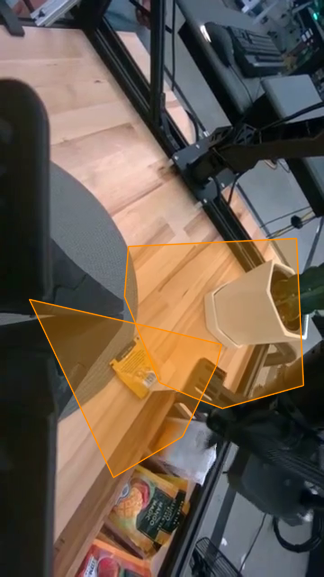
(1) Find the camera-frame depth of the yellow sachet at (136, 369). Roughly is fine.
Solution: 41 cm from the camera.
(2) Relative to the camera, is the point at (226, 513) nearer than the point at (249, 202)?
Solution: Yes
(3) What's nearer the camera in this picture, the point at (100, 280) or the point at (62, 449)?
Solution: the point at (62, 449)
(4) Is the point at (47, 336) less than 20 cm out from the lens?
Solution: Yes
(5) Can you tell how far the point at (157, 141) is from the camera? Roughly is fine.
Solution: 62 cm, roughly.
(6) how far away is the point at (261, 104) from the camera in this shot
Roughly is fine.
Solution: Its depth is about 79 cm.
